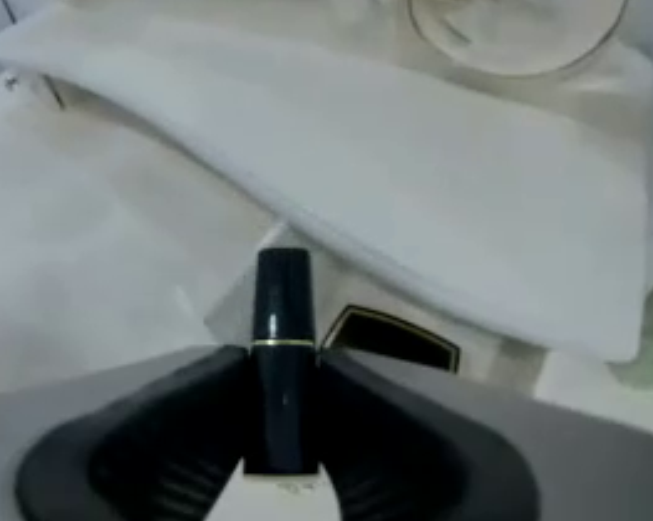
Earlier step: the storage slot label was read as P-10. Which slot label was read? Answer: The slot label was read as P-10.
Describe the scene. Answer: A gripper with black fingers holds a shiny dark tube with a thin gold band. Behind it are a pale surface, a large curved white piece and a black shape with a gold edge. Part of a round, clear object shows at the top.
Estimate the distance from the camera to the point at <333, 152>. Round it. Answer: 19cm
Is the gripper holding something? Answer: Yes, the gripper is holding something between its fingers.
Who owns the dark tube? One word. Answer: Unknown
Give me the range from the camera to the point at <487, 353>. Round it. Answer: 21cm
